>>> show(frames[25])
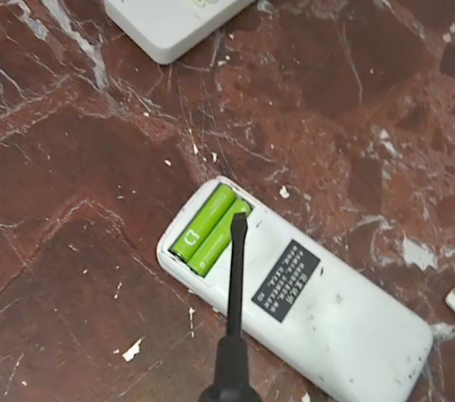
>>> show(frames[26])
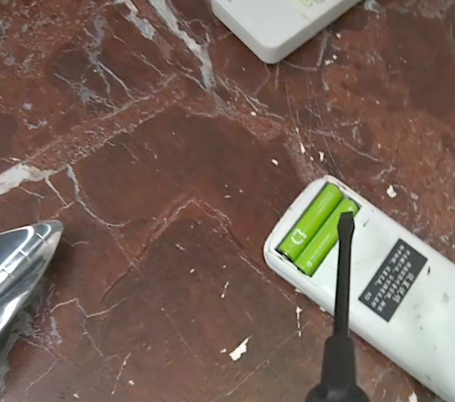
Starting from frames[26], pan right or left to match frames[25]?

right

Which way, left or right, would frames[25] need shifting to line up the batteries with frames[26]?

right

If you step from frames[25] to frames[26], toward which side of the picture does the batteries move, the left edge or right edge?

right edge

